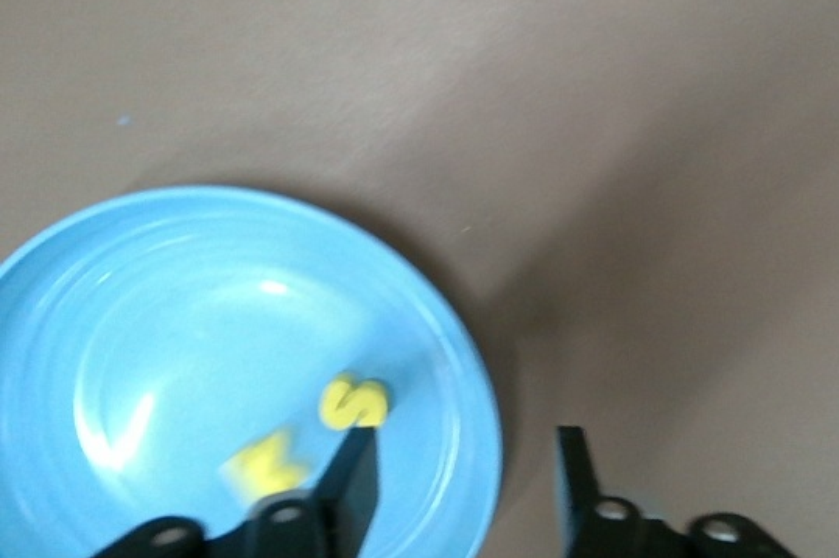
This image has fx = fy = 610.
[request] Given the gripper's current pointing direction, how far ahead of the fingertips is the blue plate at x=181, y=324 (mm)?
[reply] 63 mm
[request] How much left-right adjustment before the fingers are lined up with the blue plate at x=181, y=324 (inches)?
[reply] 4.4 in left
